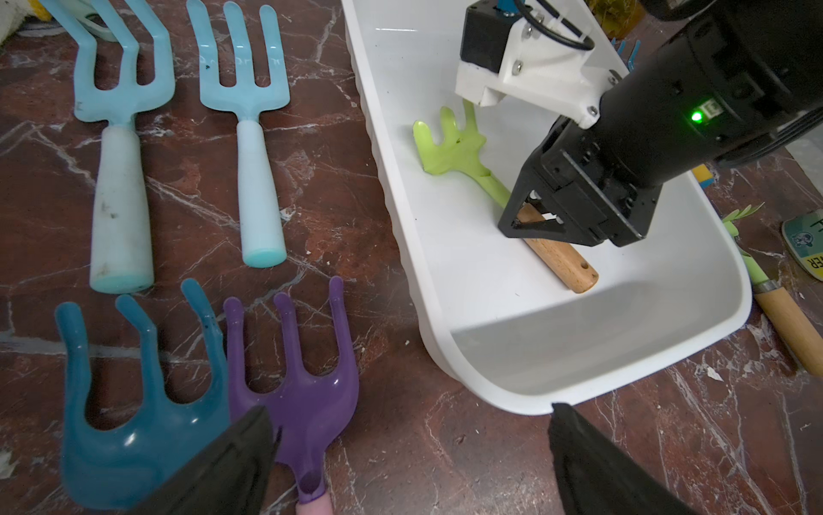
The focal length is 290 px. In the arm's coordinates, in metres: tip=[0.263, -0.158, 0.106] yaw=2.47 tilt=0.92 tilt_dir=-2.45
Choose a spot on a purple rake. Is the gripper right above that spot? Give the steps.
Purple rake: pixel (303, 378)
Going straight down, the gripper lands at: (371, 407)
Offset right in the image ≈ -0.043 m
Offset up in the image ≈ 0.016 m
Image right, in the arm's axes = (cos(yaw), sin(yaw)) = (cos(2.47), sin(2.47)) = (-0.783, 0.622)
Image up, in the arm's axes = (-sin(yaw), cos(yaw)) = (-0.622, -0.783)
Move = offset right · image right + offset up · image up = -0.043 · (-0.783, 0.622) + 0.016 · (-0.622, -0.783) = (0.024, -0.039) m
Goal = tip + move = (0.263, -0.158) + (0.024, -0.039) = (0.287, -0.197) m
Length of the move = √(0.024² + (-0.039)²) = 0.046 m
Lined up (within 0.02 m)? 0.046 ≥ 0.02, so no
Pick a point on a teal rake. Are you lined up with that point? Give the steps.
Teal rake: pixel (129, 459)
Going straight down, the gripper lands at: (371, 407)
Offset right in the image ≈ -0.119 m
Offset up in the image ≈ -0.019 m
Image right, in the arm's axes = (cos(yaw), sin(yaw)) = (cos(2.47), sin(2.47)) = (-0.783, 0.622)
Image up, in the arm's axes = (-sin(yaw), cos(yaw)) = (-0.622, -0.783)
Move = offset right · image right + offset up · image up = -0.119 · (-0.783, 0.622) + (-0.019) · (-0.622, -0.783) = (0.105, -0.059) m
Goal = tip + move = (0.263, -0.158) + (0.105, -0.059) = (0.368, -0.217) m
Length of the move = √(0.105² + (-0.059)²) = 0.120 m
Lined up (within 0.02 m)? 0.120 ≥ 0.02, so no
